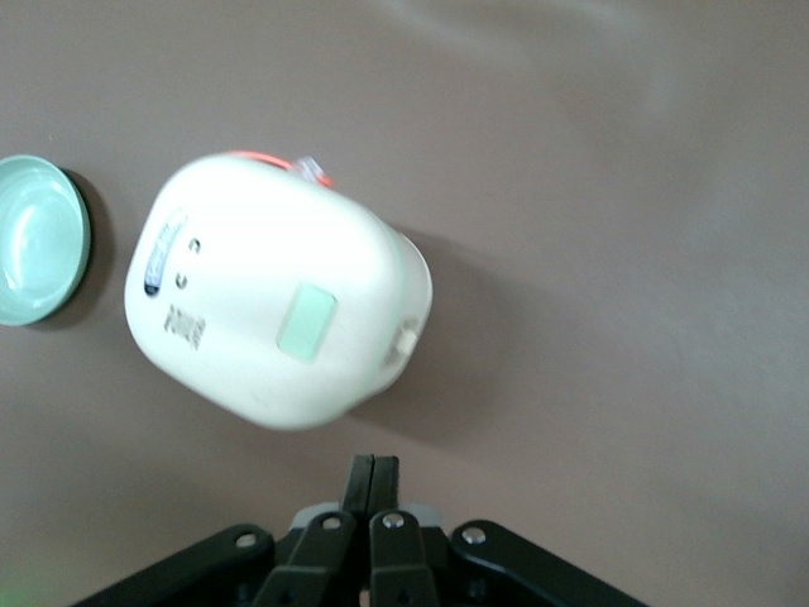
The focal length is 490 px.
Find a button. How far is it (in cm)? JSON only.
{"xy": [306, 323], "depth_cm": 29.6}
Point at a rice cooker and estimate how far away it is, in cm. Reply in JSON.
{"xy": [272, 305], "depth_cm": 29.9}
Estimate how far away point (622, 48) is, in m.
0.422
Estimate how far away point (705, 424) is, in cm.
40.1
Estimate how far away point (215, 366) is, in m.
0.312
